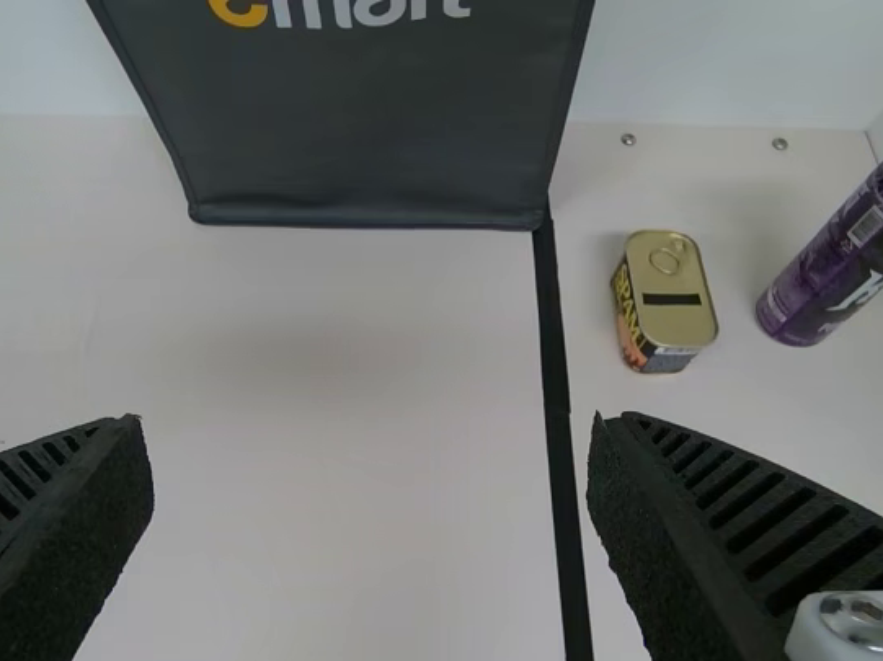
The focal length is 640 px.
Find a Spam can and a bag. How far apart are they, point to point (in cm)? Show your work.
Spam can: pixel (663, 301), depth ≈ 46.4 cm
Bag: pixel (304, 113), depth ≈ 44.8 cm
Difference in the image plane ≈ 28.8 cm
Depth difference = 46.4 − 44.8 = 1.6 cm
Straight-line distance = √(difference in the image plane² + depth difference²) = √(28.8² + 1.6²) = 28.8 cm
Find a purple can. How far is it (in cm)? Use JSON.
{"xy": [880, 232], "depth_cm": 37.9}
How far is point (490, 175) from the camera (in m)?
0.499
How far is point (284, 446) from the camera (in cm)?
46.2
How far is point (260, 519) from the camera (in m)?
0.439
